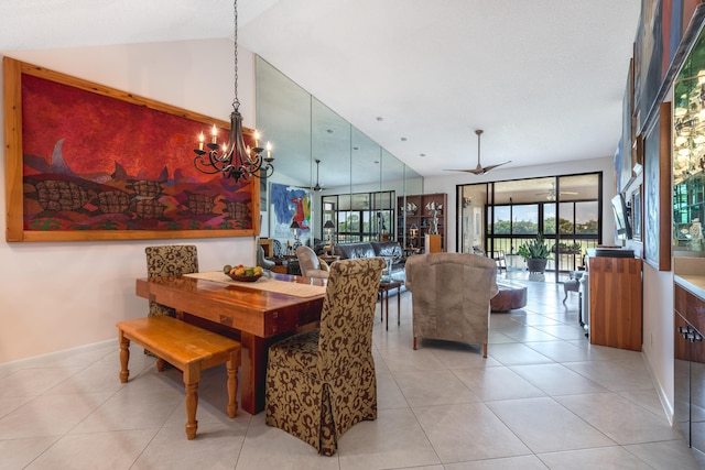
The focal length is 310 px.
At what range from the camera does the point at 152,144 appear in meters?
3.32

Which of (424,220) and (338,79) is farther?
(424,220)

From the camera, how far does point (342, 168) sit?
6.60m

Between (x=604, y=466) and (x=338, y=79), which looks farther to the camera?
(x=338, y=79)

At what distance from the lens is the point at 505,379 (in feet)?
8.18

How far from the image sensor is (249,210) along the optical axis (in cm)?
429

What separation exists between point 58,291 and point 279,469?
2.69m

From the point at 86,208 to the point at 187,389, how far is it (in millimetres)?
2241

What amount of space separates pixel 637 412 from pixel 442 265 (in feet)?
5.26

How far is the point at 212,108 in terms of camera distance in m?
3.88

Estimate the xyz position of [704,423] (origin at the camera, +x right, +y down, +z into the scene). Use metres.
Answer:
(1.46, 0.78, 1.30)

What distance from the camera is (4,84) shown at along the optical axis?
2467 mm

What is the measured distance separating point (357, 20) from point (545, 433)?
12.8 feet

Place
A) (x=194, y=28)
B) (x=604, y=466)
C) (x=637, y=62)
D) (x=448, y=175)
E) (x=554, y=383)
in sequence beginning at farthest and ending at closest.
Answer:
(x=448, y=175) → (x=194, y=28) → (x=637, y=62) → (x=554, y=383) → (x=604, y=466)

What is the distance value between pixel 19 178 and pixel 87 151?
0.54 metres

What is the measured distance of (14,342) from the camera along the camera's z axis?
2.59 m

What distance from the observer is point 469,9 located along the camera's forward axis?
3.01m

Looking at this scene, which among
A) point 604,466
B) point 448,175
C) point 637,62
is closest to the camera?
point 604,466

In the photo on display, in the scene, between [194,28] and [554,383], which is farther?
[194,28]

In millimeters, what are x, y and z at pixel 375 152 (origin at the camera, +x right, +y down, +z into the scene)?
(540, -1977, 7465)

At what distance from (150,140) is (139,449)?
2.89 metres

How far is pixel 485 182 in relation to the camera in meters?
8.71

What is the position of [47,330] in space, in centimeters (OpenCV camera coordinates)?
(-269, 85, 275)
